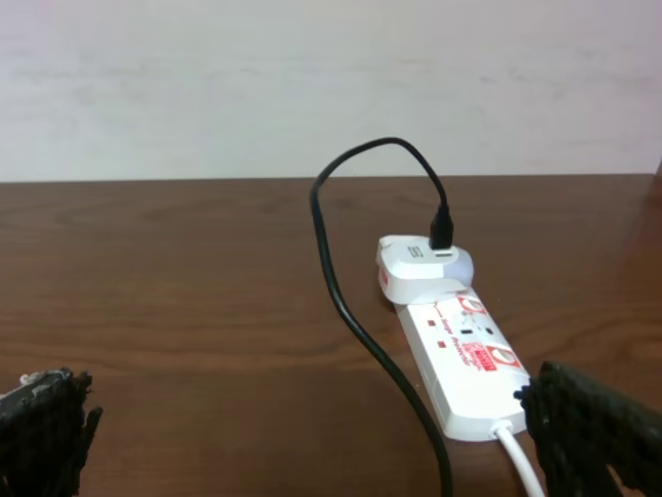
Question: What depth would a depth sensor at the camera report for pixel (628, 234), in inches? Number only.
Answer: 20.5

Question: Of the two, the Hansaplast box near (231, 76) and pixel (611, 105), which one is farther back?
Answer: No Hansaplast box in this image

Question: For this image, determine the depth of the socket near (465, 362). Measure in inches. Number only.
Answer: 12.0

